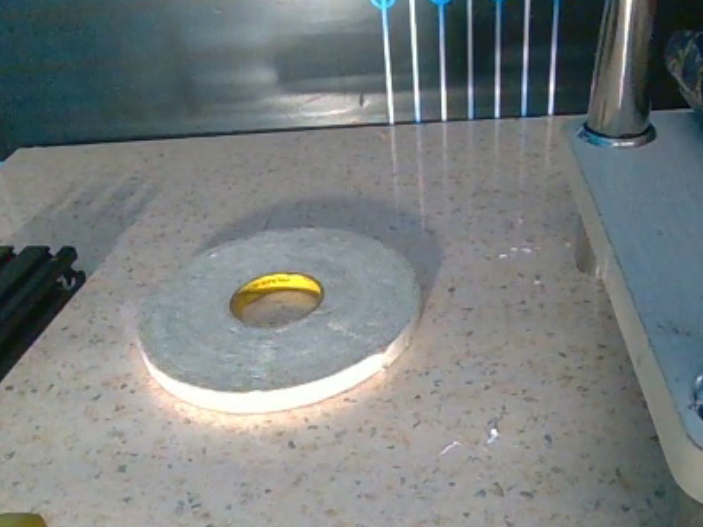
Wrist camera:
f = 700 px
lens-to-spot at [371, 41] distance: 46.8 centimeters.
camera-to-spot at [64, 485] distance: 24.0 centimeters.
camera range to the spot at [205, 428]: 25.7 centimeters.
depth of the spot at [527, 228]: 35.5 centimeters.
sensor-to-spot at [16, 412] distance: 27.5 centimeters.
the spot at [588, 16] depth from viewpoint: 44.5 centimeters.
